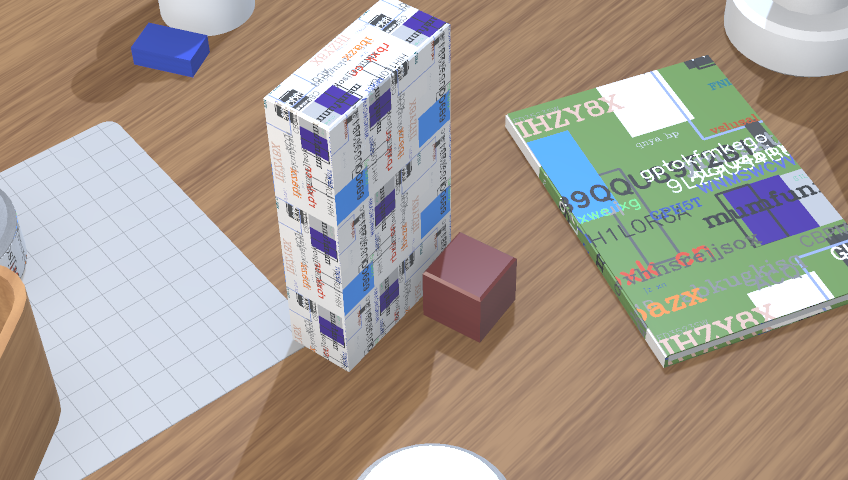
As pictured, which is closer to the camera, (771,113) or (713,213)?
(713,213)

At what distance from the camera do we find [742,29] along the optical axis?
941mm

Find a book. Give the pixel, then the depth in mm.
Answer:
(688,207), 857 mm

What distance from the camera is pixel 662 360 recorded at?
793 millimetres

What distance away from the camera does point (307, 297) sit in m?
0.773

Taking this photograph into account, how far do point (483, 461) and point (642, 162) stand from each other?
12.41 inches

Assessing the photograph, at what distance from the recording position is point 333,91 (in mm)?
689

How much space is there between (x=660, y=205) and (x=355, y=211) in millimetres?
209

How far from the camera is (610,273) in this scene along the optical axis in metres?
0.827

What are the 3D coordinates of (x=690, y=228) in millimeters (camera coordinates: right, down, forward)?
(143, -6, 846)

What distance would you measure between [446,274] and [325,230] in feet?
0.301

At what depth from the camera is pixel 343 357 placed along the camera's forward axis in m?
0.788

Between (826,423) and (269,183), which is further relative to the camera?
(269,183)

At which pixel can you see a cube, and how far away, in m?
(469, 286), 0.787 m

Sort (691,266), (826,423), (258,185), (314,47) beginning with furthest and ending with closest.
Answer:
(314,47) > (258,185) > (691,266) > (826,423)

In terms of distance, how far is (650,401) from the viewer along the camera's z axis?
2.560ft

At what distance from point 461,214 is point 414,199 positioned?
103 millimetres

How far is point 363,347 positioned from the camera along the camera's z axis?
795 millimetres

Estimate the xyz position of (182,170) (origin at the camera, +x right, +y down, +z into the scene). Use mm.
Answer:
(-137, -40, 896)
